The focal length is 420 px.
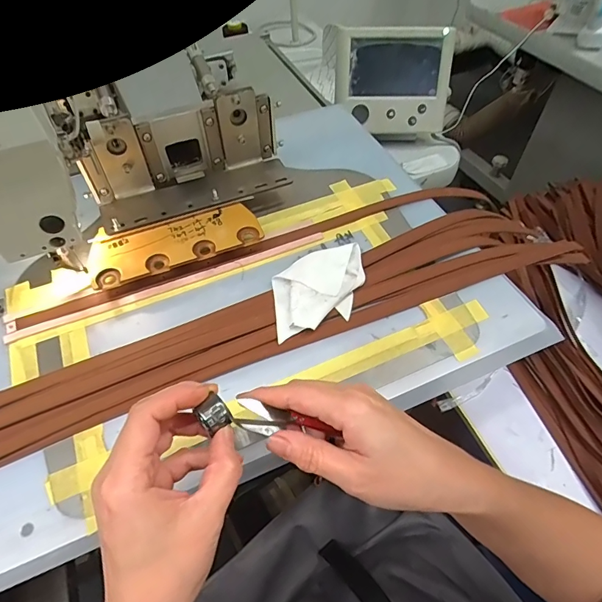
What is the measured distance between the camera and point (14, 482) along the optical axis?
1.105ft

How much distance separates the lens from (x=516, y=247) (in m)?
0.488

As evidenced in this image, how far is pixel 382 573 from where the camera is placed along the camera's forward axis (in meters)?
0.442

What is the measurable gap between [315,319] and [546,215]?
0.780m

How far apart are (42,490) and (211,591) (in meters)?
0.318

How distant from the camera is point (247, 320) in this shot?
0.422m

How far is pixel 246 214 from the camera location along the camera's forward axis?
0.475m

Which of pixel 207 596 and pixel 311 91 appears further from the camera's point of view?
pixel 311 91

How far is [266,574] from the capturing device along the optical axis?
0.559m

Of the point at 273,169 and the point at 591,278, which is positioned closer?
the point at 273,169

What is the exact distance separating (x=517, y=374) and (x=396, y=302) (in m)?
0.452

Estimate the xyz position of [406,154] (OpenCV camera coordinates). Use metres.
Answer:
(0.206, -0.285, 0.817)

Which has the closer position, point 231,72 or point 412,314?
point 412,314

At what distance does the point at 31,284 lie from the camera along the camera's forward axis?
0.452 meters

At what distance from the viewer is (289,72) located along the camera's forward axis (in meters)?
0.736

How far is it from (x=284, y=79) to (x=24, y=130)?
0.529 metres

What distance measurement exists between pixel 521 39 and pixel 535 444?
1.174m

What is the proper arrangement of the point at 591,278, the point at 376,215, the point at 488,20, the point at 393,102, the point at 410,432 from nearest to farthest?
the point at 410,432 → the point at 376,215 → the point at 393,102 → the point at 591,278 → the point at 488,20

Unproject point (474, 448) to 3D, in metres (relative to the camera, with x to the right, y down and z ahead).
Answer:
(0.289, 0.247, 0.701)

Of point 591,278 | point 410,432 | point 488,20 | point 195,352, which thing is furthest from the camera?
point 488,20

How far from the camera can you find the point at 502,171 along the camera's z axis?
166.2 cm

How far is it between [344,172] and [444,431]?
0.454m

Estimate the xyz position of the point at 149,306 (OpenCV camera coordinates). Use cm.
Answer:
(-15.8, 0.5, 43.9)
